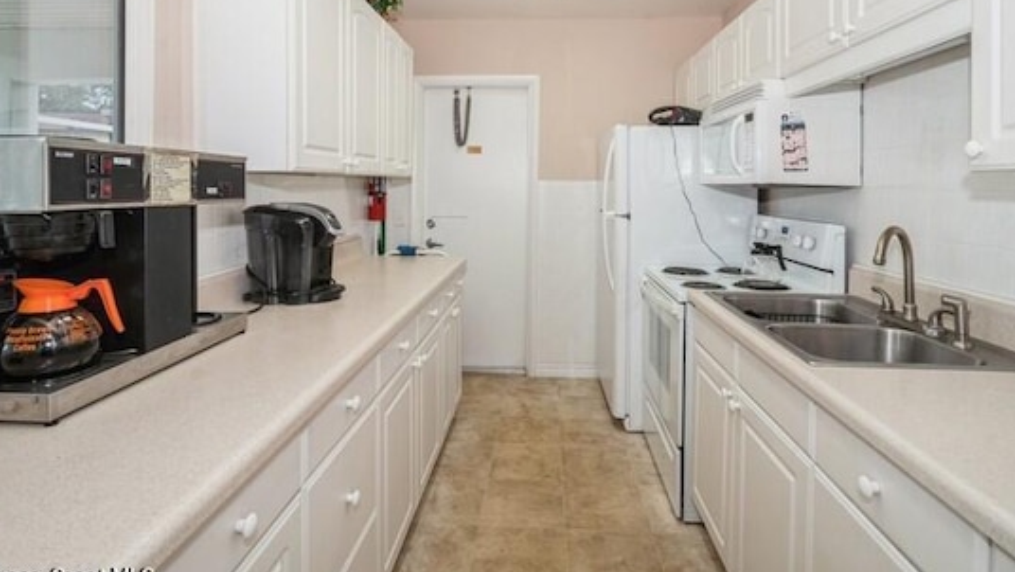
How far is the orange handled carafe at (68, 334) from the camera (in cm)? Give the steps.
Edges: (3, 328), (124, 328)
True size ≈ 22.0 cm
Size in pixels = 124 - 3 = 121 px
Focal length ≈ 540 px
Distance from the camera = focal length · true size / size in pixels = 540 · 22.0 / 121 = 98.2 cm
